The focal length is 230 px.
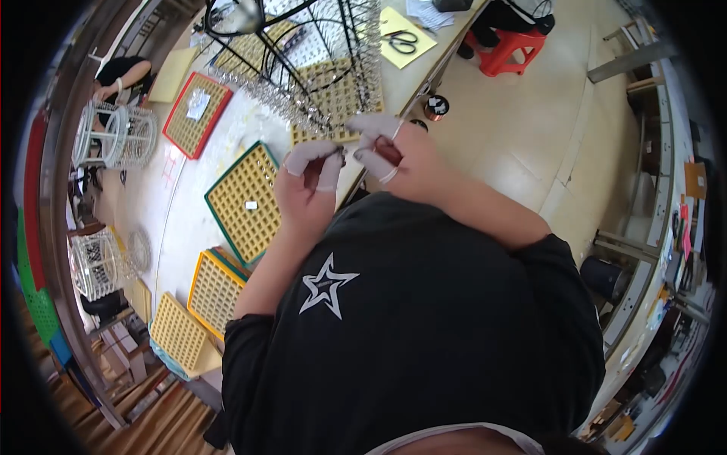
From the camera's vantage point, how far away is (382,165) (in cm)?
22.1

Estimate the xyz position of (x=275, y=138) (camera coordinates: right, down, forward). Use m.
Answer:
(-0.263, -0.257, 0.596)

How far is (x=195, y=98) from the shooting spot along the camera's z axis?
549 millimetres

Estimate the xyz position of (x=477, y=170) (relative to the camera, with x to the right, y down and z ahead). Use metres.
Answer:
(0.664, -0.352, 1.266)

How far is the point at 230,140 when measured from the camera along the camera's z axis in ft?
1.954

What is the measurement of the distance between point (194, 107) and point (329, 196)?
757mm

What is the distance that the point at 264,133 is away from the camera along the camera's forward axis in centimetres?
59.5

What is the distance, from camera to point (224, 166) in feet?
2.020

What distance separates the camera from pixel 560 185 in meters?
1.207

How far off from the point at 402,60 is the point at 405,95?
121mm

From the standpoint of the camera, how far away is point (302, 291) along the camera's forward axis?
23.5cm

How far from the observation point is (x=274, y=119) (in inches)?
22.79

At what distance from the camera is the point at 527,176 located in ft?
4.041

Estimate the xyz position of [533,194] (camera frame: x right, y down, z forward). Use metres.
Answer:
(1.100, -0.224, 1.242)
